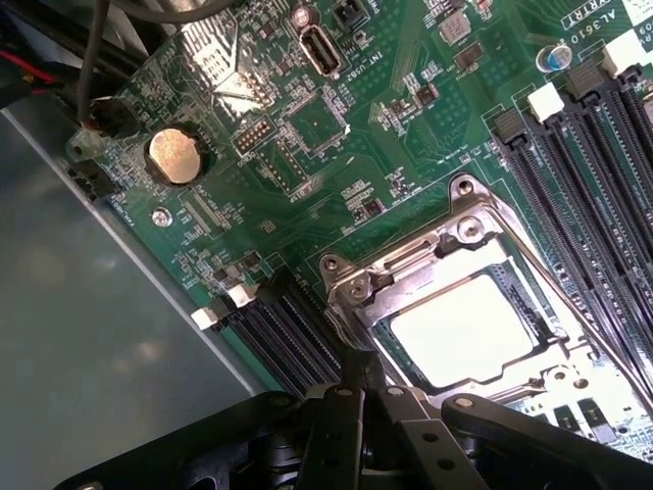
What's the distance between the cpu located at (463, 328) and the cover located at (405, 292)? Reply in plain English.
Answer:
The cpu located at (463, 328) and the cover located at (405, 292) are 0.026 metres apart.
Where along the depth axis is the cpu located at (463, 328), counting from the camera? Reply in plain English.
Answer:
From where the picture was taken, the cpu located at (463, 328) is about 0.148 metres away.
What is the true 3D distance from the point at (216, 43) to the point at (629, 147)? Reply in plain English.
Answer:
A string stretched from the point at (216, 43) to the point at (629, 147) would measure 0.132 metres.
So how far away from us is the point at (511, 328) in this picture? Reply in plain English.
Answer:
The z-distance from the camera to the point at (511, 328) is 0.146 metres.
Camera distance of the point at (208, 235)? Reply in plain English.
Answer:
The point at (208, 235) appears at a camera distance of 0.160 metres.
